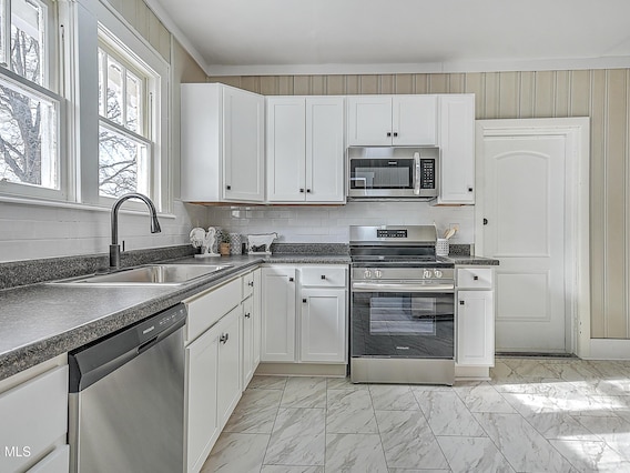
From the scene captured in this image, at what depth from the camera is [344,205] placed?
3.41 m

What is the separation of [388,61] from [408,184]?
3.82 ft

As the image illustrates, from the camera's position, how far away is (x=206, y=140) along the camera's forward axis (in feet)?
9.66

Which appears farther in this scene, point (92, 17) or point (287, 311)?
point (287, 311)

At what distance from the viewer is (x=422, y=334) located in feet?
8.92

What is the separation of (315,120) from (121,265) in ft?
6.16

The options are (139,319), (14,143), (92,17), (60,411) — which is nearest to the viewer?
(60,411)

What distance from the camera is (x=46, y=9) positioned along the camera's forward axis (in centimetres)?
167

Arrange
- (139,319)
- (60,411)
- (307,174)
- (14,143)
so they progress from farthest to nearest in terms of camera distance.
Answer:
(307,174) → (14,143) → (139,319) → (60,411)

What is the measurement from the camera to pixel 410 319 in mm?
2719

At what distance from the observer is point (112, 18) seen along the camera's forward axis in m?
2.03

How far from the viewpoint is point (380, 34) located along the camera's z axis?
2.87 meters

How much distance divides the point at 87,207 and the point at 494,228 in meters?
3.11

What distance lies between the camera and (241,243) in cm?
343

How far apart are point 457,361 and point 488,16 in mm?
2463

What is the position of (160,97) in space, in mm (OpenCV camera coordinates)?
(-1058, -955, 2649)

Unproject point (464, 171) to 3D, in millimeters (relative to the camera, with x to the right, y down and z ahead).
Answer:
(1219, -530, 3064)

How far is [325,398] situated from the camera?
2544 mm

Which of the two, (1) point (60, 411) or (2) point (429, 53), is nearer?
(1) point (60, 411)

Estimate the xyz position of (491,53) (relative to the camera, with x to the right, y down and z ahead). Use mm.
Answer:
(1493, -1539, 3157)

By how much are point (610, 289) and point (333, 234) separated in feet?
8.06

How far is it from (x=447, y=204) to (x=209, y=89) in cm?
211
